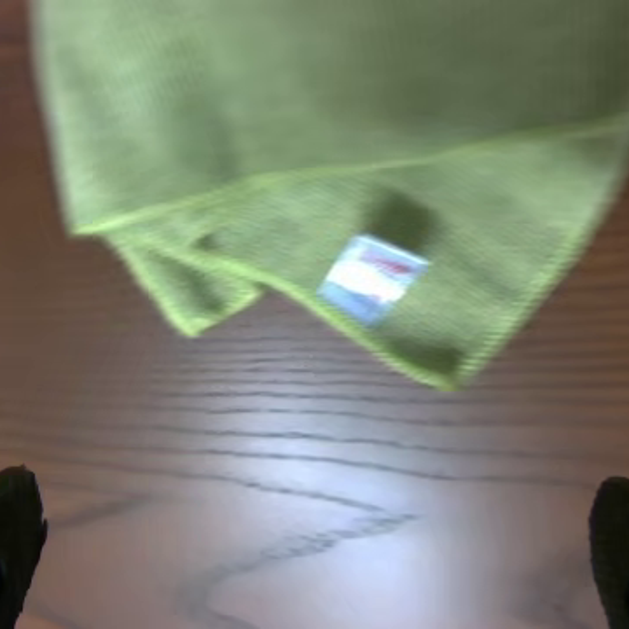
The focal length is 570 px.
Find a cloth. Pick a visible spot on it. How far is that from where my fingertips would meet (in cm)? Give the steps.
Where the fingertips would meet: pixel (310, 520), depth ≈ 9.5 cm
Cloth: pixel (275, 128), depth ≈ 14.3 cm
Ahead = object depth − fingertip depth = 14.3 − 9.5 = 4.8 cm
Right of the fingertips ≈ -0.9 cm
Down from the fingertips ≈ -8.1 cm
Straight-line distance = √(ahead² + right² + down²) = √(4.8² + (-0.9)² + (-8.1)²) = 9.5 cm
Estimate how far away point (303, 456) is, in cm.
20.9
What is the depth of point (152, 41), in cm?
13.2
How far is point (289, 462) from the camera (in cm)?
21.1
